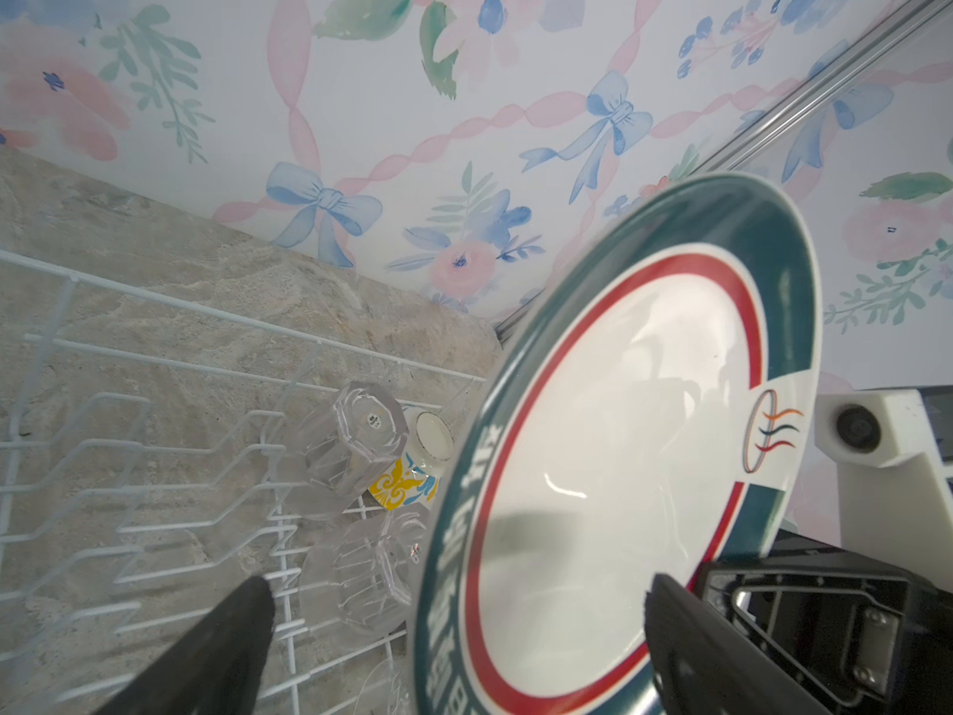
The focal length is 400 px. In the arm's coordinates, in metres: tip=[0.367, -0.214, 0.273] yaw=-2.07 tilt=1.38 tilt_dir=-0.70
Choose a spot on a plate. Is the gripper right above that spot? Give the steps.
Plate: pixel (626, 465)
Where the gripper would land: (457, 598)
Error right in the image ≈ 0.042 m
Error up in the image ≈ 0.038 m
Image right, in the arm's axes = (cos(yaw), sin(yaw)) = (cos(-2.07), sin(-2.07)) = (-0.479, -0.878)
Image up, in the arm's axes = (-sin(yaw), cos(yaw)) = (0.878, -0.479)
Move = error right * image right + error up * image up = 0.042 * (-0.479, -0.878) + 0.038 * (0.878, -0.479) = (0.013, -0.055) m
Target = tip + move = (0.367, -0.214) + (0.013, -0.055) = (0.380, -0.269) m
Length of the move = sqrt(0.013^2 + (-0.055)^2) = 0.057 m
Lined up (within 0.02 m)? 0.057 >= 0.02, so no
